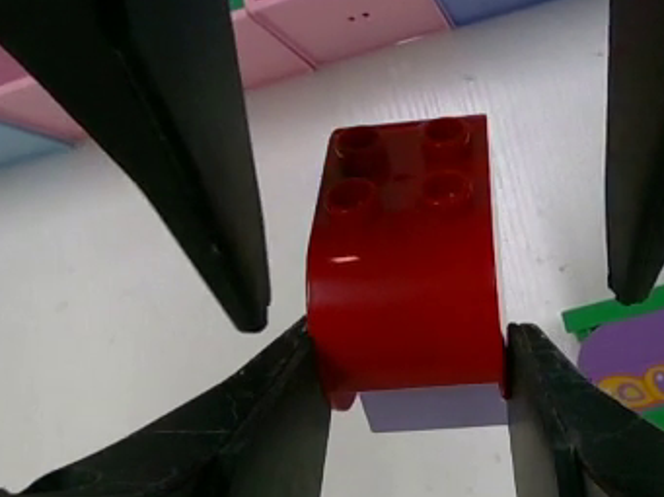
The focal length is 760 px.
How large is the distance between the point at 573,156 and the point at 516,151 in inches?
1.07

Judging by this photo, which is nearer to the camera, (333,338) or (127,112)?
(127,112)

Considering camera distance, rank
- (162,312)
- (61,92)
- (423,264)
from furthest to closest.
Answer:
(162,312)
(423,264)
(61,92)

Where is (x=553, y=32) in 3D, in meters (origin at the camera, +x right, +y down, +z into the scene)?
(0.108, -0.105, 0.359)

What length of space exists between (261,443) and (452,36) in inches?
12.50

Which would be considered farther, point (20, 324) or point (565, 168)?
point (20, 324)

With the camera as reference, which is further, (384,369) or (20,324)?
(20,324)

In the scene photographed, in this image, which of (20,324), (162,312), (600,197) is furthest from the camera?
(20,324)

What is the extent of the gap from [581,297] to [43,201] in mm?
302

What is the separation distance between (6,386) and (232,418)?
0.393m

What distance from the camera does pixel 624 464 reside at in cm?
7.5

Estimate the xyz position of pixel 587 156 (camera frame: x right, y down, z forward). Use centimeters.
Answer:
(12.0, -4.3, 34.5)

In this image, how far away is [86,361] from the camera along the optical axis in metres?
0.433

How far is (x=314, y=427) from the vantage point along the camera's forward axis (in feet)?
0.433

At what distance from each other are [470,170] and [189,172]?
0.051m

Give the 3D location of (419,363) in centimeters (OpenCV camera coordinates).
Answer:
(1.5, 1.9, 12.8)

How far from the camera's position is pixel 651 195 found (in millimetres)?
113

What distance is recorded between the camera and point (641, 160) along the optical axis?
114 mm

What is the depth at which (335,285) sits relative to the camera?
127mm

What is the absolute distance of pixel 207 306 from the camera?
0.410 meters

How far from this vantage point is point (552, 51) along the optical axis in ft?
1.174

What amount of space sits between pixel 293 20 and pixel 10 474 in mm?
290

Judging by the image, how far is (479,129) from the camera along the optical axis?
0.145 metres
